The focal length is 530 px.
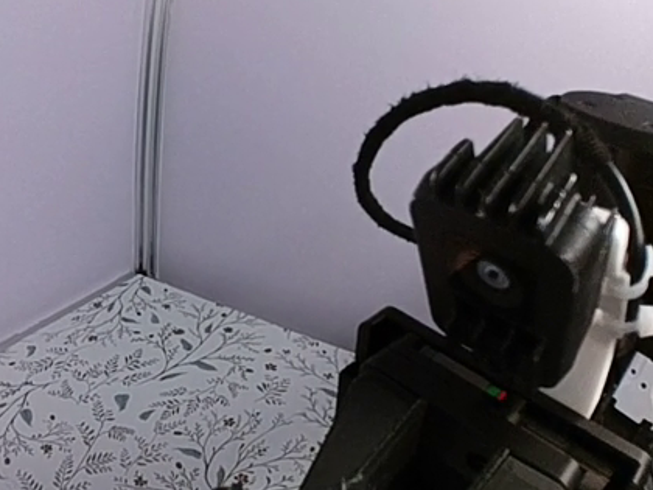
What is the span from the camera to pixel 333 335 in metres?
0.845

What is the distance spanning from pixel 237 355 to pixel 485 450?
2.049 ft

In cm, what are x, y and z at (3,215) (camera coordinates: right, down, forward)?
(-42.7, -3.9, 61.3)

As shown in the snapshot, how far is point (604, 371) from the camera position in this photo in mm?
128

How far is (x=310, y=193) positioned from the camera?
786 mm

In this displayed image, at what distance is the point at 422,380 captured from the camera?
0.142 meters

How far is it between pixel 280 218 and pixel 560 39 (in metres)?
0.483

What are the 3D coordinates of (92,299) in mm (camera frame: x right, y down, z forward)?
(-370, 87, 782)

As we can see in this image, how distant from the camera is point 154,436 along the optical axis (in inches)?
21.56

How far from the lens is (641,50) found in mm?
556

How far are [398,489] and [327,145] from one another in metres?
0.640

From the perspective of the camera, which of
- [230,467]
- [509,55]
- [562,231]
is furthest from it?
[509,55]

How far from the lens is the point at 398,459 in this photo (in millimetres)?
136

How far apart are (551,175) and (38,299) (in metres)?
0.789

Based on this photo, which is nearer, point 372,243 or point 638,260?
point 638,260

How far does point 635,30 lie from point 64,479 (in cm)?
83.0

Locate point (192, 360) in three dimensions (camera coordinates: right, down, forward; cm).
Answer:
(-18.1, 15.6, 69.1)

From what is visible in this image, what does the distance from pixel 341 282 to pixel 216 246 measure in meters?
0.224

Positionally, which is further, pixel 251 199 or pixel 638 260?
pixel 251 199

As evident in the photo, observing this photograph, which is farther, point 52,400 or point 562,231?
point 52,400

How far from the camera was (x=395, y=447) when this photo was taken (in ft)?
0.427

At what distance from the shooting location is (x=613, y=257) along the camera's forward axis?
0.327ft

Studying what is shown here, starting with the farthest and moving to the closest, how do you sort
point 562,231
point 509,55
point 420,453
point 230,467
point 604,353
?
point 509,55, point 230,467, point 420,453, point 604,353, point 562,231
